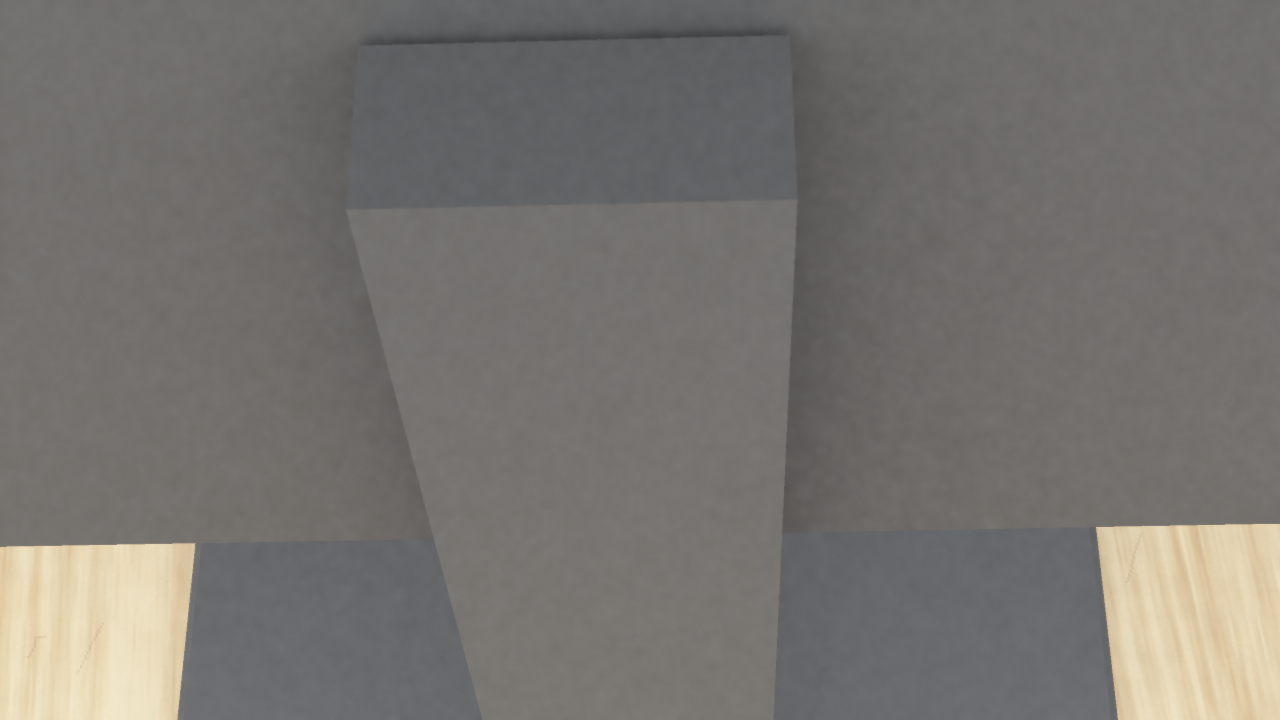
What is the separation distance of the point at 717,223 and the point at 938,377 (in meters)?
0.099

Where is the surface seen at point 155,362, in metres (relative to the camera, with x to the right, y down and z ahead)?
(-0.078, 0.000, 0.363)

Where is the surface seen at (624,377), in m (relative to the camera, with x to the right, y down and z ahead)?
(-0.002, 0.002, 0.313)

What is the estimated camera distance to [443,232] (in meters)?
0.281

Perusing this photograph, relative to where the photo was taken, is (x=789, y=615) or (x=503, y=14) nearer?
(x=503, y=14)

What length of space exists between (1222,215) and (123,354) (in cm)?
17.1

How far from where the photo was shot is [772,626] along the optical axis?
39.0 cm

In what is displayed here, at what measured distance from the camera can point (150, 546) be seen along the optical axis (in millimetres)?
565

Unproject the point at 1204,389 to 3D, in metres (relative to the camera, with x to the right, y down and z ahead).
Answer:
(0.093, 0.005, 0.372)

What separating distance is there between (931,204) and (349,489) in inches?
5.13

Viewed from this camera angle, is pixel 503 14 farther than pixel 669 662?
No

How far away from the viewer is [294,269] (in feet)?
1.111

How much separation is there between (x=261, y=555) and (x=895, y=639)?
6.08 inches

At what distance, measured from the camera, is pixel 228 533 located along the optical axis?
1.373ft

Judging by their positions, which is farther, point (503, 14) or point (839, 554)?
point (839, 554)

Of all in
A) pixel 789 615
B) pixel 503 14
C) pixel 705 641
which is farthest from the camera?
pixel 789 615

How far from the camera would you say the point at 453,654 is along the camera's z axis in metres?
0.538

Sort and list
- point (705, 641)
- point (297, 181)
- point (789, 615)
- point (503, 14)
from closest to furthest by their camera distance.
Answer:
point (503, 14) < point (297, 181) < point (705, 641) < point (789, 615)

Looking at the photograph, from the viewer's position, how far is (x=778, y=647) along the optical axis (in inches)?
21.08

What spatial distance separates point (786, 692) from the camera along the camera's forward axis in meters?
0.530

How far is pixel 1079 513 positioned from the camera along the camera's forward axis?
1.353ft

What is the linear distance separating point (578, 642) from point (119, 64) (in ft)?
0.477
